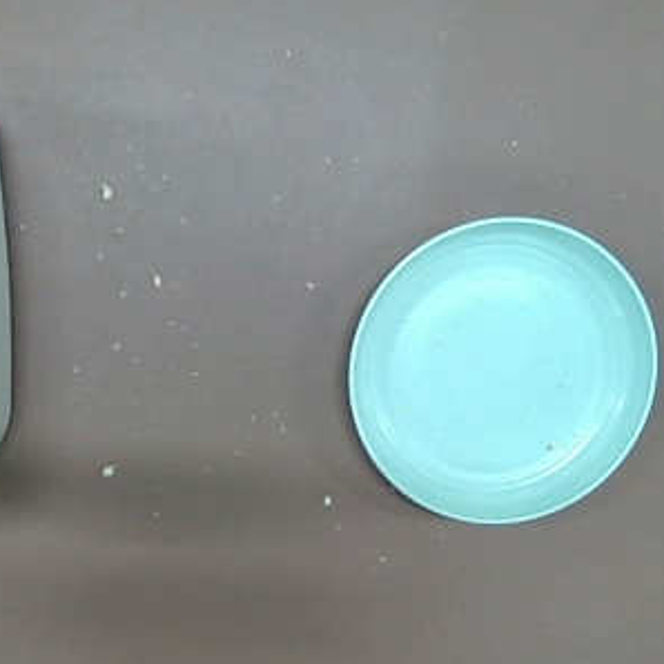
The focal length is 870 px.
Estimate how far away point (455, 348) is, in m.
0.57
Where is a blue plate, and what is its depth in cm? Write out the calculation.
Location: (502, 377)
Opposite edges: (350, 370), (656, 370)
Size in pixels = 656 - 350 = 306 px
Physical size ≈ 19.7 cm
Distance = focal length · physical size / size in pixels = 870 · 19.7 / 306 = 56.0 cm
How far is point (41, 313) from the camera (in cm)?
57.2
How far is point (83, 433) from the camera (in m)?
0.59
